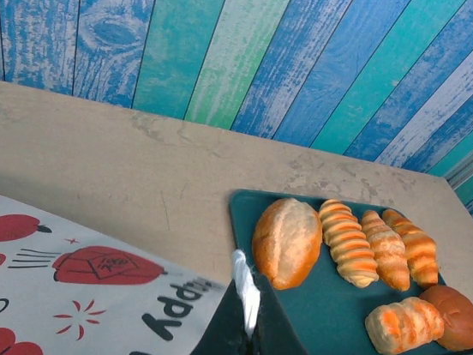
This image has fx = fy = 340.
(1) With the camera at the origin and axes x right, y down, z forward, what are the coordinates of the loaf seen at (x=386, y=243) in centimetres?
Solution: (21.8, 10.4, 52.4)
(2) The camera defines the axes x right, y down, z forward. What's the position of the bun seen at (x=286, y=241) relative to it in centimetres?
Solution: (5.1, 8.3, 43.3)
